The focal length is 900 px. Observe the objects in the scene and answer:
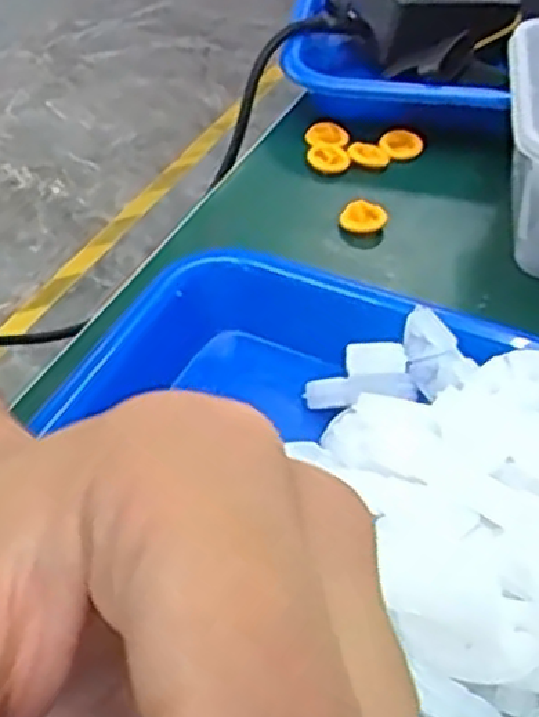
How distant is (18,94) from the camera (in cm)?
179.7

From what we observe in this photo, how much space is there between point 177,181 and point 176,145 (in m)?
0.09

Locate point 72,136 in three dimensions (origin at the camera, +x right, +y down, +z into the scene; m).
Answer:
(-0.370, -0.416, 1.694)

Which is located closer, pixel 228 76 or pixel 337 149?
pixel 337 149

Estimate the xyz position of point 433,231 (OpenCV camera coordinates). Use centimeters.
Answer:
(7.2, -5.6, 41.3)

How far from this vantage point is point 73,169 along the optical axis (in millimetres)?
1630

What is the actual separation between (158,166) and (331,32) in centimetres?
125.1

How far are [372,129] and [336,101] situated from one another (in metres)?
0.03

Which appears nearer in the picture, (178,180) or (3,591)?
(3,591)

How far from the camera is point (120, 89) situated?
184.9cm

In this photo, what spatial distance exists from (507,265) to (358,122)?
0.12 meters

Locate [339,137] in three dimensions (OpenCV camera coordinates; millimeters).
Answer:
(33, -106, 444)

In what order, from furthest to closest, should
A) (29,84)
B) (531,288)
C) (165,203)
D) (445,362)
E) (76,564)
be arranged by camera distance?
(29,84)
(165,203)
(531,288)
(445,362)
(76,564)

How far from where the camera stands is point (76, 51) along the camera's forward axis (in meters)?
1.97

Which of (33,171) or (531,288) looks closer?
(531,288)

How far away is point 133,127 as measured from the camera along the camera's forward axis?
5.594 feet

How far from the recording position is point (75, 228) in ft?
5.00

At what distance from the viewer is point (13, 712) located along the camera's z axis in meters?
0.11

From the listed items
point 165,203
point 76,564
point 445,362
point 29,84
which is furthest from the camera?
point 29,84

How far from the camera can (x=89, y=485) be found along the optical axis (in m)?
0.11

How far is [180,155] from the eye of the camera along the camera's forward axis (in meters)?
1.68

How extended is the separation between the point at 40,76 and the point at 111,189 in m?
0.40

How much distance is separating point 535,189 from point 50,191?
52.43 inches
